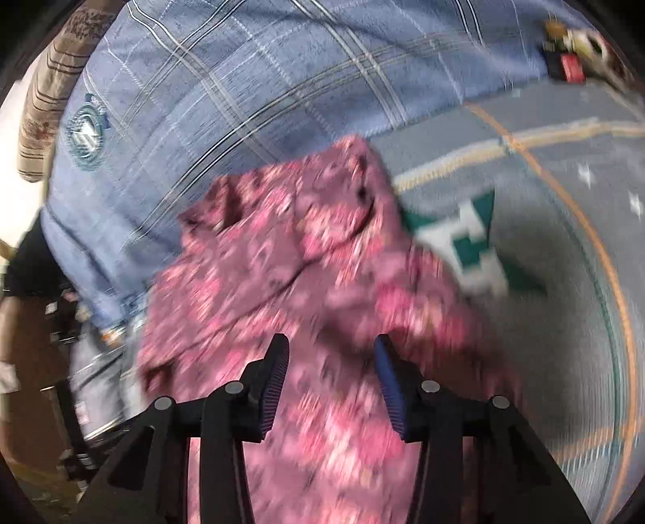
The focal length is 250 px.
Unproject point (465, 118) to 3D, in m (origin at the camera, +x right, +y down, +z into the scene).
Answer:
(0.133, -0.150, 0.175)

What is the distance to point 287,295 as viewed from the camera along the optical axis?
7.09 inches

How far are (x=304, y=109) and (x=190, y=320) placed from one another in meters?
0.260

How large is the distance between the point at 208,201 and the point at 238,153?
2.99 inches

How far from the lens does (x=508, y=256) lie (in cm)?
10.9

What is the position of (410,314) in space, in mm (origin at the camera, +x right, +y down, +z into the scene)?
(42, 20, 119)

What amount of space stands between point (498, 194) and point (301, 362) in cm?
16.5

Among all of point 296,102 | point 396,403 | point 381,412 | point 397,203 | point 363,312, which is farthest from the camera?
point 296,102

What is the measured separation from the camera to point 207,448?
0.047m

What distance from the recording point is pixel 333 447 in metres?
0.112

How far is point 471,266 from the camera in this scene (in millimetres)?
121

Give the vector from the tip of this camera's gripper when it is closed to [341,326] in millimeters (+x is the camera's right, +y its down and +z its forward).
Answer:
(7, -7, 11)

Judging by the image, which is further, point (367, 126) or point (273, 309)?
point (367, 126)

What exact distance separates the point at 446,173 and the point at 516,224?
6.8 centimetres

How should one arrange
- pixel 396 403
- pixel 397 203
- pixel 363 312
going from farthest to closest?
pixel 397 203 → pixel 363 312 → pixel 396 403

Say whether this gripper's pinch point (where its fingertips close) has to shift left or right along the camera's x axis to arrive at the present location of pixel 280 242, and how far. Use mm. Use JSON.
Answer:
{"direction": "left", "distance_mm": 42}

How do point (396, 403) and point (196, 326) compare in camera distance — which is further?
point (196, 326)

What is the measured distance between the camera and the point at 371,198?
0.173 meters

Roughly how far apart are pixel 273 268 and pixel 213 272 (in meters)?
0.102

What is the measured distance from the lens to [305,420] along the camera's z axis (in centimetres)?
12.9

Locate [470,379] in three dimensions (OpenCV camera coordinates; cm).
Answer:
(6.6, 4.8, 9.3)

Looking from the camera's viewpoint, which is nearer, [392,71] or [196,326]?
[392,71]

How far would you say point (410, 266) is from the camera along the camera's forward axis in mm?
127

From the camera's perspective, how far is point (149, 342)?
0.995 feet

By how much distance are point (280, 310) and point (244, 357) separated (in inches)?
1.96

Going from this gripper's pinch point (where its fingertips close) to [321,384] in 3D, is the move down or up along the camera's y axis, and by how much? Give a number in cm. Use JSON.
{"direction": "down", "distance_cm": 2.5}

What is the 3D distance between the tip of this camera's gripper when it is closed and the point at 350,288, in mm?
37
